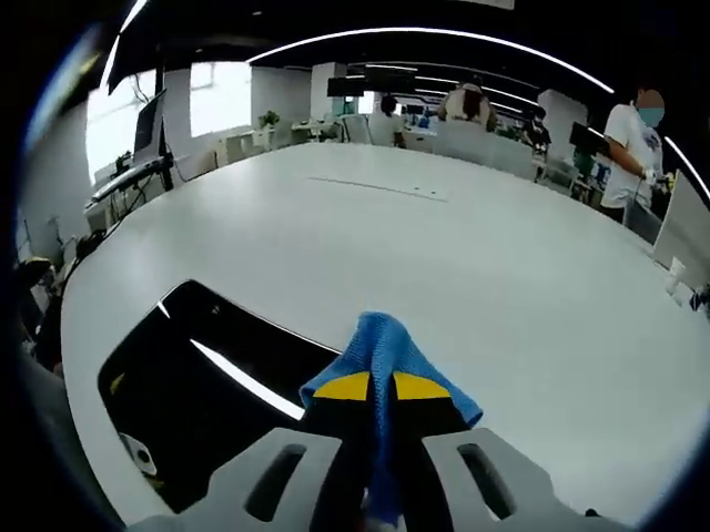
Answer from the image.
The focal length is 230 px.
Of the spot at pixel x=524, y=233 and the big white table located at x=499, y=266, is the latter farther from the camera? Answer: no
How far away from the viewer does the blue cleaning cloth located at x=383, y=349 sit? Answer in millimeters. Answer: ~117 millimeters
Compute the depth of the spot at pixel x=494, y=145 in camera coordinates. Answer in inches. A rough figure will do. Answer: ~33 inches
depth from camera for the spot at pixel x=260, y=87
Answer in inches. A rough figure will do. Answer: ~154 inches
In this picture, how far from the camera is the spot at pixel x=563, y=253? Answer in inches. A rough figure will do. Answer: ~11 inches
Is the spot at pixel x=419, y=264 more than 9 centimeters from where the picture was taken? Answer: yes
